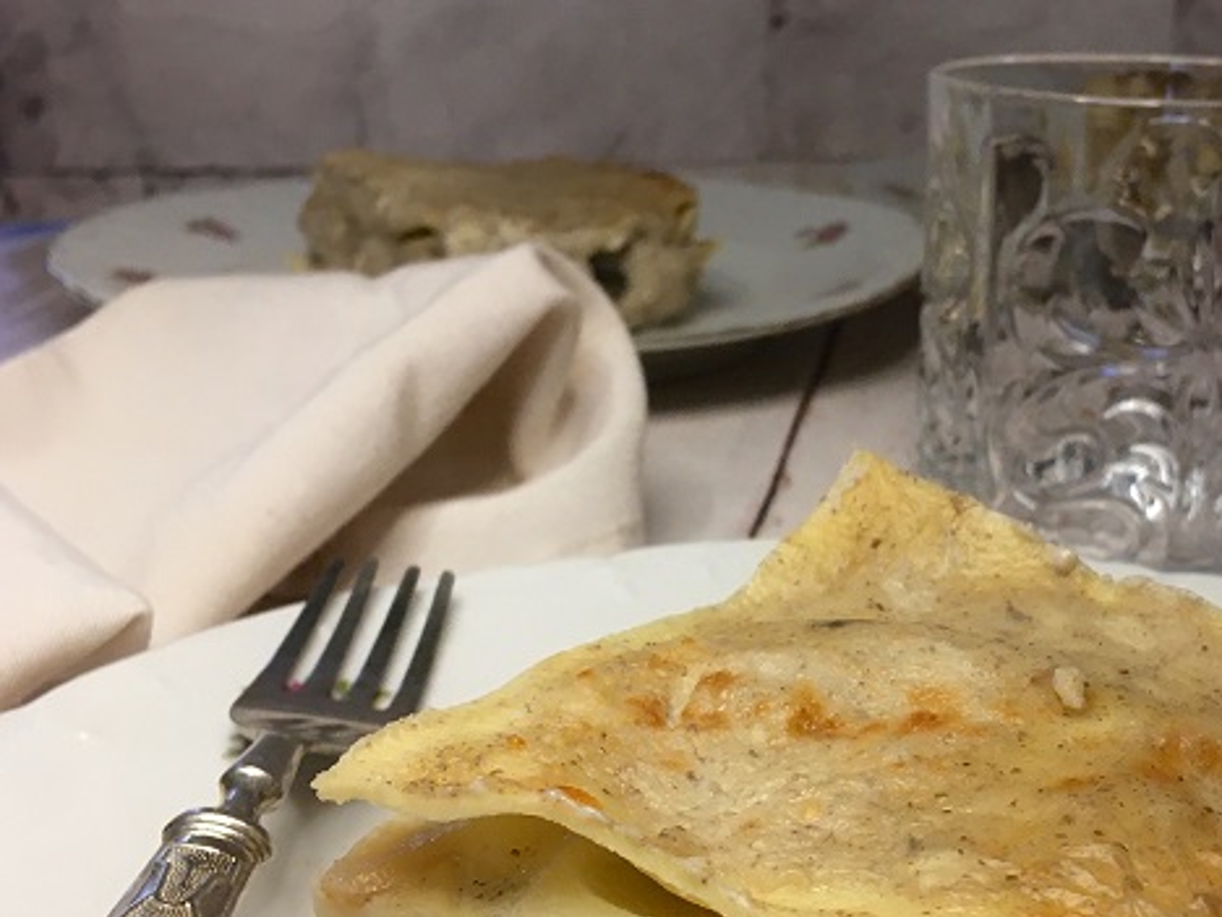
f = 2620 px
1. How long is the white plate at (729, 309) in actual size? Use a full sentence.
The longest visible dimension of the white plate at (729, 309) is 20.7 cm.
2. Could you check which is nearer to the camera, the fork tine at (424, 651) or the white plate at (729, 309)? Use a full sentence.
Of the fork tine at (424, 651) and the white plate at (729, 309), the camera is closer to the fork tine.
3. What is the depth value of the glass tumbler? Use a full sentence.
Measured from the camera, the glass tumbler is 44.2 cm away.
